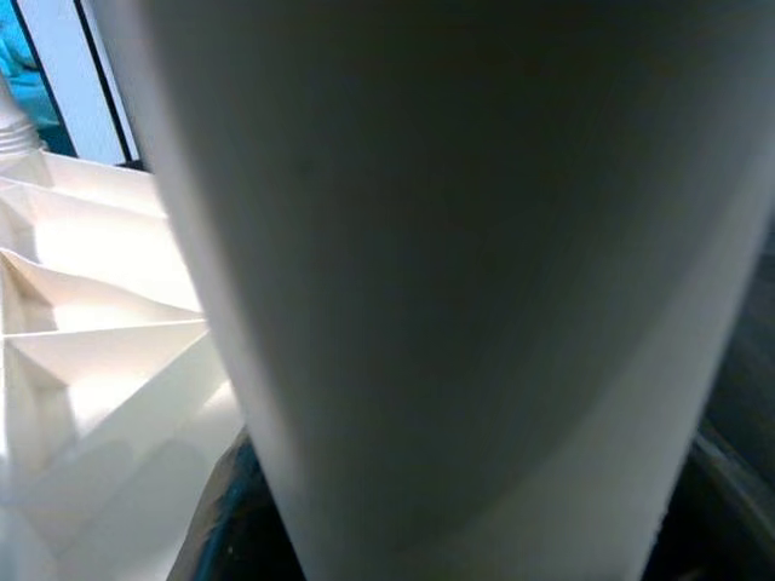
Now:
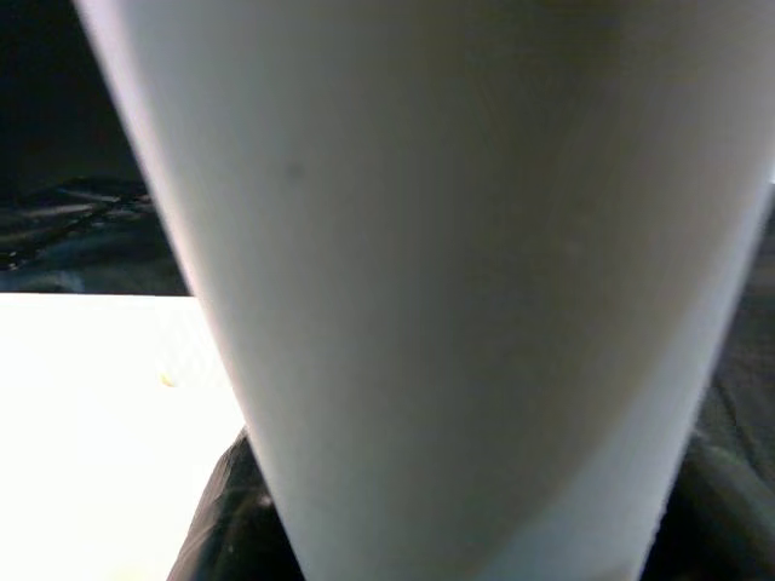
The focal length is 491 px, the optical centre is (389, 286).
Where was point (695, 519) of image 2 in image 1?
on the gripper
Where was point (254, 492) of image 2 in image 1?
on the gripper
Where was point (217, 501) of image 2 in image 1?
on the gripper
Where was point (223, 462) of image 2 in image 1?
on the gripper
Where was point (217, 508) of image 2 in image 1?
on the gripper
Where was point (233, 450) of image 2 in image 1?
on the gripper
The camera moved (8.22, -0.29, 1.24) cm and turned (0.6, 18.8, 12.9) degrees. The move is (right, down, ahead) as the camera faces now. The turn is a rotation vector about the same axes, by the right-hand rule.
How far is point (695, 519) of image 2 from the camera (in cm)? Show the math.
In image 1: it moves with the camera, so can't triangulate
Estimated depth: about 6.3 cm
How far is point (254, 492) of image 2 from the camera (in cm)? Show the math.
In image 1: it moves with the camera, so can't triangulate
Estimated depth: about 6.3 cm
